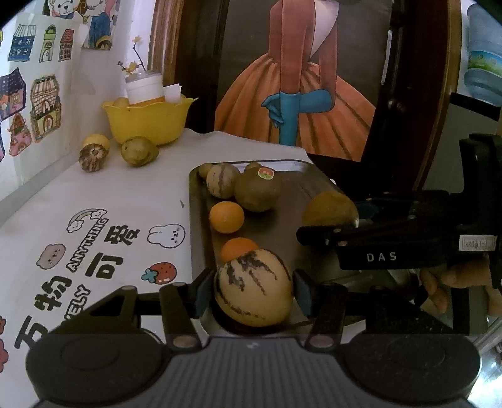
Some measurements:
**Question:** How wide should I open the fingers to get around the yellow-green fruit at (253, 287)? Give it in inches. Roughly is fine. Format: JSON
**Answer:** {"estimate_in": 2}

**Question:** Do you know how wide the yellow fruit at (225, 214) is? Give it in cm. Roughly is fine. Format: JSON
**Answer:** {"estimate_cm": 3}

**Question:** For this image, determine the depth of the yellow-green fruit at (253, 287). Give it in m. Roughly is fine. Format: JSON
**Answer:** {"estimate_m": 0.13}

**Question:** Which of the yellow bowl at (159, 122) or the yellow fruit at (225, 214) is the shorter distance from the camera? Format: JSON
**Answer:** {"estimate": "yellow fruit"}

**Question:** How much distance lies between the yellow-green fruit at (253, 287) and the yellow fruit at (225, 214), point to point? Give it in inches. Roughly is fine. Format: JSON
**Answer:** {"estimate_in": 4}

